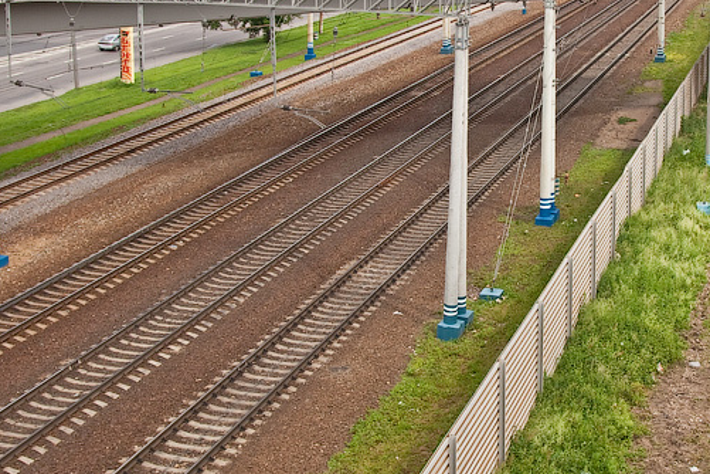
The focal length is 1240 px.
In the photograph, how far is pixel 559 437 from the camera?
1574 cm

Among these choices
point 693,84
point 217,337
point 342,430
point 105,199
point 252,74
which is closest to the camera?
point 342,430

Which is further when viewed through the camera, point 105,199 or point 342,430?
point 105,199

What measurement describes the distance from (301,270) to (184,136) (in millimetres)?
12691

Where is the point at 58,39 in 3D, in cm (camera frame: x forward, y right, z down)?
(6572, -1543, -1034)

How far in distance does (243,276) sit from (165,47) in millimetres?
40706

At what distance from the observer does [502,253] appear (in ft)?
79.1

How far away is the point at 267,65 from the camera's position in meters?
48.0

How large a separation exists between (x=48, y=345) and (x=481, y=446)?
8.32 meters

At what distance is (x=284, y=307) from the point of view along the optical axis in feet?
69.5

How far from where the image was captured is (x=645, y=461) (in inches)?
626

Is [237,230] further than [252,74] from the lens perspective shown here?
No

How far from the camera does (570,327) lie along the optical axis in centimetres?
1903

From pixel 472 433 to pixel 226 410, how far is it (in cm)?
458

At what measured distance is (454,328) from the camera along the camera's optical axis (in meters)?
19.6

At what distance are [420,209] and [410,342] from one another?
7.87 meters

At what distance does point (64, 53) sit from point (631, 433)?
49.5 meters

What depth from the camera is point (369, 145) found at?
33.8m

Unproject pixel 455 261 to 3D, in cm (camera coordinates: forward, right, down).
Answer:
(1940, 158, 39)

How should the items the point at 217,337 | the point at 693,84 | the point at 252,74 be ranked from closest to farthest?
the point at 217,337, the point at 693,84, the point at 252,74

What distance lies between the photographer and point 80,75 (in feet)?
174

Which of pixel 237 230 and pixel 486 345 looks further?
pixel 237 230

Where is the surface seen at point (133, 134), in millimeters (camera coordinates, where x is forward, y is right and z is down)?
(35057, -6147, -2874)
